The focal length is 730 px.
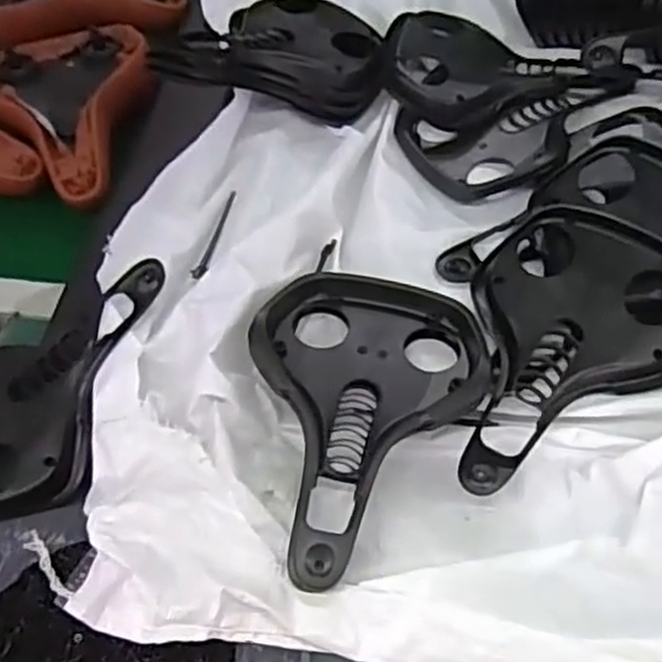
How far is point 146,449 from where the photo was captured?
0.54m

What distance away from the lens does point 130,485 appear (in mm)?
517

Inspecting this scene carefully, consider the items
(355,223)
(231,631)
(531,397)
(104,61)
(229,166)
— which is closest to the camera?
(231,631)

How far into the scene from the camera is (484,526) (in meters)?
0.52

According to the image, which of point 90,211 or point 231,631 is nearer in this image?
point 231,631

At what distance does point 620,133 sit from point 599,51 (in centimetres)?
11.1

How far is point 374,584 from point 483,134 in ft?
1.51

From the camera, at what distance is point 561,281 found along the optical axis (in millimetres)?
572

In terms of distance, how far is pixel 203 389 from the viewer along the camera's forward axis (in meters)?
0.54

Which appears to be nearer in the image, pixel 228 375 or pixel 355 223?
pixel 228 375

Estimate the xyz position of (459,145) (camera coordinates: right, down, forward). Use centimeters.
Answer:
(12.8, -17.8, 73.8)

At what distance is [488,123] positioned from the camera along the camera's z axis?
0.74 metres

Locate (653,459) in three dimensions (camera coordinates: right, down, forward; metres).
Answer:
(0.233, 0.094, 0.506)

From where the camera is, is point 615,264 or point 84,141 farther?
point 84,141

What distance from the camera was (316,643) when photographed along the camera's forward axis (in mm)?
454

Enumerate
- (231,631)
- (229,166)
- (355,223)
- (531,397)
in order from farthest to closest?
(229,166), (355,223), (531,397), (231,631)

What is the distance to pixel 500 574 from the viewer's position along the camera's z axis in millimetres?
474

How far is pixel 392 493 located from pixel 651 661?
0.20m

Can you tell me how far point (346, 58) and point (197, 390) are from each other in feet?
1.30

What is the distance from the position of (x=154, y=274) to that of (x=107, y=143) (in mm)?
230

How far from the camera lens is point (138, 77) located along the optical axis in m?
0.81

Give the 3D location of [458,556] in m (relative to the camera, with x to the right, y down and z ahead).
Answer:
(0.094, 0.166, 0.512)

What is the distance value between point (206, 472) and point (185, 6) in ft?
2.12
